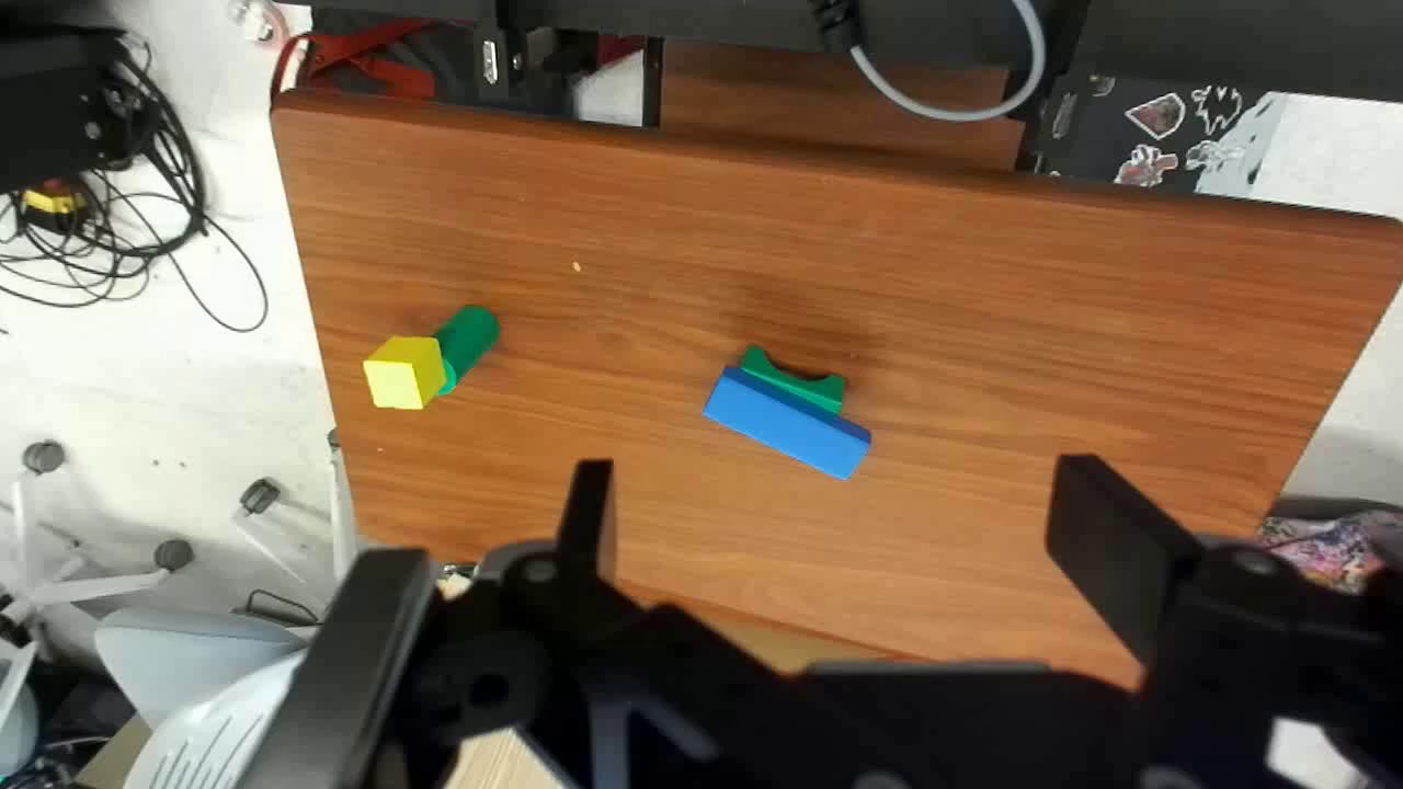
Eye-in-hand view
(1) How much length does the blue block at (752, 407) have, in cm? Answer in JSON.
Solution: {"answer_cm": 9.0}
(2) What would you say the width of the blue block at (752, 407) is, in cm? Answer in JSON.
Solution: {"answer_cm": 3.1}
